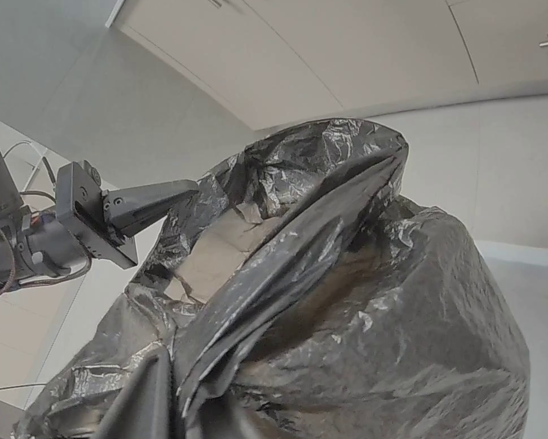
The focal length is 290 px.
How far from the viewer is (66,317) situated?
1.924 metres

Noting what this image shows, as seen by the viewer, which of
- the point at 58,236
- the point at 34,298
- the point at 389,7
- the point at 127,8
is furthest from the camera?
the point at 34,298

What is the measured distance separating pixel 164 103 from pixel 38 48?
440 millimetres

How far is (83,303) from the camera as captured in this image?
1.829 m

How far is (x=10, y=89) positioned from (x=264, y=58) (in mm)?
719

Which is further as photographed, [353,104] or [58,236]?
[353,104]

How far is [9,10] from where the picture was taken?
472mm

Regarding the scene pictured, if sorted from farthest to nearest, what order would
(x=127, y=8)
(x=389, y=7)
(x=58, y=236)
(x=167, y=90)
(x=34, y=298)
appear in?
(x=34, y=298), (x=167, y=90), (x=127, y=8), (x=389, y=7), (x=58, y=236)

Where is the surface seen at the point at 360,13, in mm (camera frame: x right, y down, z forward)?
(206, -408, 543)

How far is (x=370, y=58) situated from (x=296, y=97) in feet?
0.907

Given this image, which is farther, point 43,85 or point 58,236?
point 43,85

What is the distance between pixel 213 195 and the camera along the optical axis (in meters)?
0.216

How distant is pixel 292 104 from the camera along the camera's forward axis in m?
0.916

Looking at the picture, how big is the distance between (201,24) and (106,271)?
68.09 inches

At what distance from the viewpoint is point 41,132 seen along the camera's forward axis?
607 millimetres

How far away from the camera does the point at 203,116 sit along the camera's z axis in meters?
0.989

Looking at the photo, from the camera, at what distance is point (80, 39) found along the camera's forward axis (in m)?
0.645

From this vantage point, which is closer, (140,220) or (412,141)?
(140,220)

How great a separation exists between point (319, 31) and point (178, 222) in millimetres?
615

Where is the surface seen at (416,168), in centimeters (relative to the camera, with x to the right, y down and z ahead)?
(37.8, -12.3, 77.1)

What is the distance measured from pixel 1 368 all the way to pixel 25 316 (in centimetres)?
52.7

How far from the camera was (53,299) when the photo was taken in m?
1.845

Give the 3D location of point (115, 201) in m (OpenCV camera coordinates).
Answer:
(-0.124, -0.014, 0.209)
